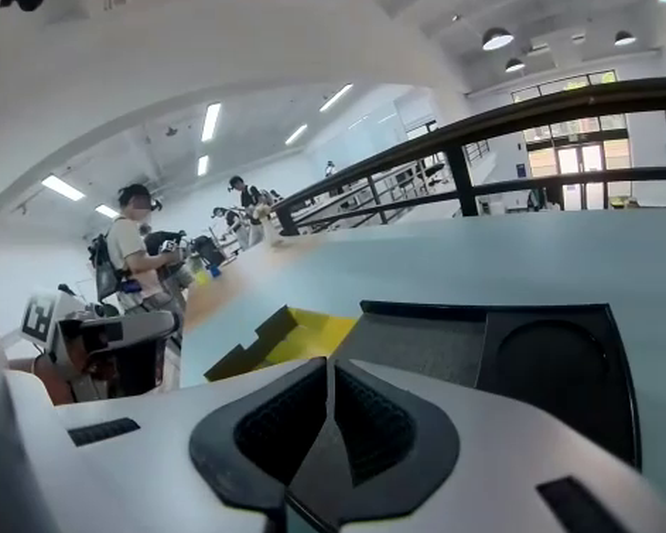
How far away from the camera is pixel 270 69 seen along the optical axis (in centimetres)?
153.3

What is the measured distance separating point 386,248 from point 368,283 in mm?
182

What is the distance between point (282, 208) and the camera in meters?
1.594

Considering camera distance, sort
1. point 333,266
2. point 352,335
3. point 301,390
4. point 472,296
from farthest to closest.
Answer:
point 333,266 > point 472,296 > point 352,335 > point 301,390

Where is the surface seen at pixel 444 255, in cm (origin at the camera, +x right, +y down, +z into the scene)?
(24.7, -2.3, 44.1)

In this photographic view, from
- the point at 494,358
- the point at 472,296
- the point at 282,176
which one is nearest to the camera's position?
the point at 494,358

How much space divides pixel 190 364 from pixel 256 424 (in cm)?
52.5

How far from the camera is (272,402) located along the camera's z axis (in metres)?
0.074

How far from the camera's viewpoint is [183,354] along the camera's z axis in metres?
0.502

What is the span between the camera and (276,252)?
1.196 m

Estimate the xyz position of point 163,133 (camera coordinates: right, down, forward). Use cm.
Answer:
(-326.7, -250.9, 299.6)

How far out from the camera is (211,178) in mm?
4851

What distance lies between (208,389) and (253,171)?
612.6cm

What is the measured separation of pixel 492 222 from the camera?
47.0cm

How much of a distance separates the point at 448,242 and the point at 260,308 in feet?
1.729

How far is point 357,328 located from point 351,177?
850 millimetres

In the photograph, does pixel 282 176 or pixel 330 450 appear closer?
pixel 330 450

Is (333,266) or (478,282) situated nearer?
(478,282)

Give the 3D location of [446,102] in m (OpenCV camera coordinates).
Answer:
(2.538, -3.604, 3.659)

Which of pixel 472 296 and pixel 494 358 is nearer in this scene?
pixel 494 358

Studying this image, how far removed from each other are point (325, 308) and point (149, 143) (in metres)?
5.002

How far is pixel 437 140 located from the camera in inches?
23.17

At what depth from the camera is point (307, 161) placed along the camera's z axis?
560.4 cm
